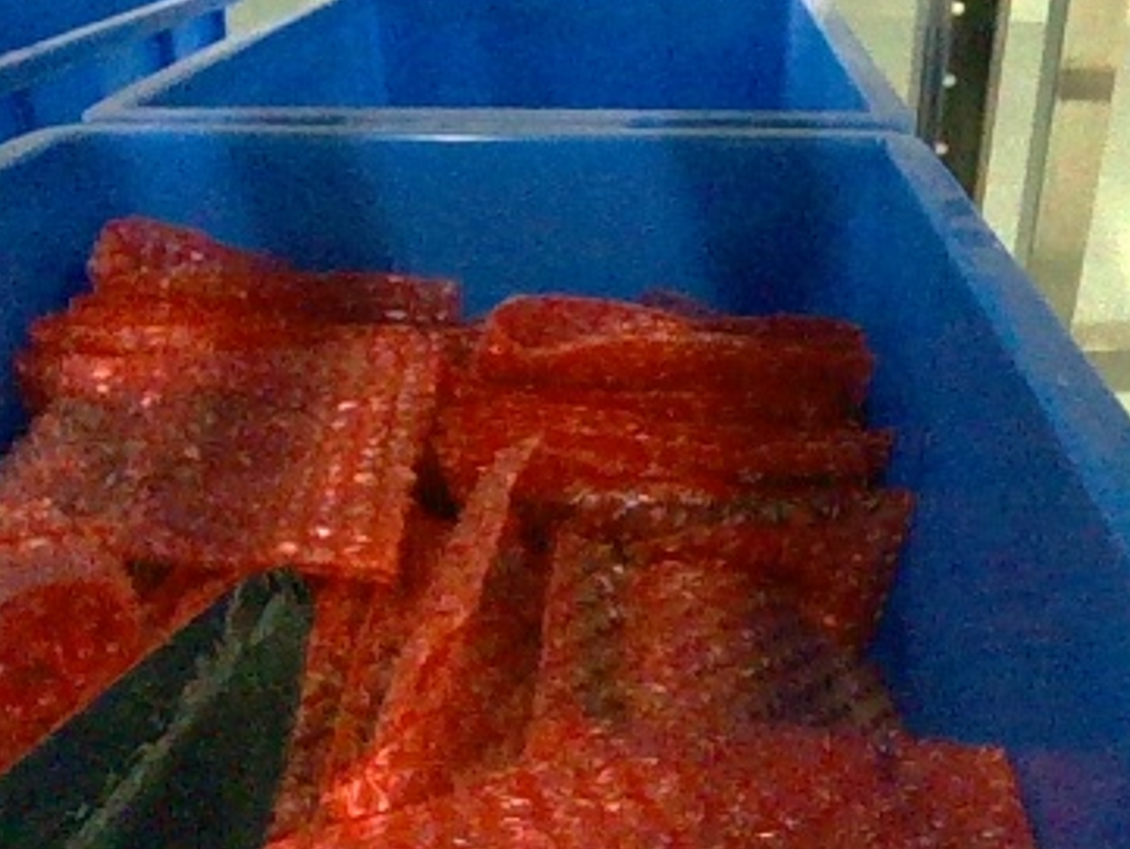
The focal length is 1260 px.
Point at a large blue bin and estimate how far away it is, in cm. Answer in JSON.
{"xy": [411, 57], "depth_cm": 95.9}
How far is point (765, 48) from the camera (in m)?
0.95
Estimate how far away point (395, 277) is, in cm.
47.2
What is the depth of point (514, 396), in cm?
42.2
